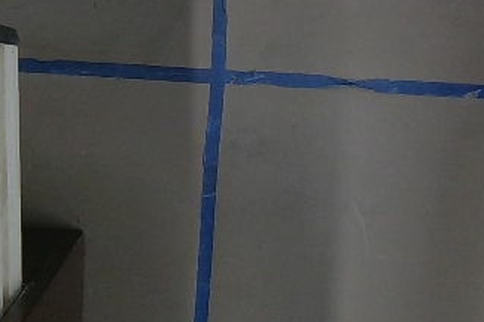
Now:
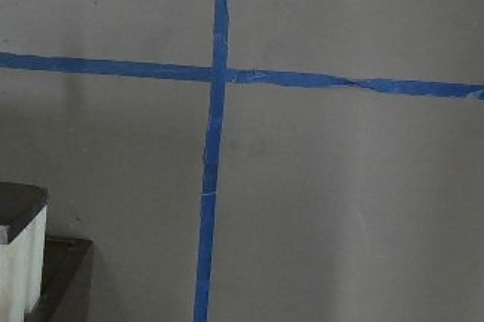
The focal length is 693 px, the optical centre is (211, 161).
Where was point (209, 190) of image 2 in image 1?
[209, 191]
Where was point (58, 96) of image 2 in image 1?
[58, 98]
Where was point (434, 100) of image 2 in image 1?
[432, 100]
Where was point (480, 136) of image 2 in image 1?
[479, 135]
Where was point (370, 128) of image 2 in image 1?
[369, 129]
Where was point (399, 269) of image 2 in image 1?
[400, 268]
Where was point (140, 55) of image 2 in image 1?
[139, 58]
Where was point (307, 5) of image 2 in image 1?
[305, 6]
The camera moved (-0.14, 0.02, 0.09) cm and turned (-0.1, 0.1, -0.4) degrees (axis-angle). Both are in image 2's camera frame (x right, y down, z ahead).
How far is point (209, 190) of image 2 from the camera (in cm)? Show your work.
Match in image 1: (209, 191)
Lens distortion: small
With the camera's turn undone = (209, 191) rotated by (0.1, -0.1, 0.4) degrees = (208, 190)
Shift in x = 208 − 209 = -1 px, too small to triangulate
Estimated depth ≈ 49.2 cm
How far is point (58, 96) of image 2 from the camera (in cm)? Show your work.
Match in image 1: (58, 98)
Lens distortion: small
With the camera's turn undone = (58, 98) rotated by (0.1, -0.1, 0.4) degrees = (57, 96)
Shift in x = 57 − 58 = -1 px, too small to triangulate
Estimated depth ≈ 47.9 cm
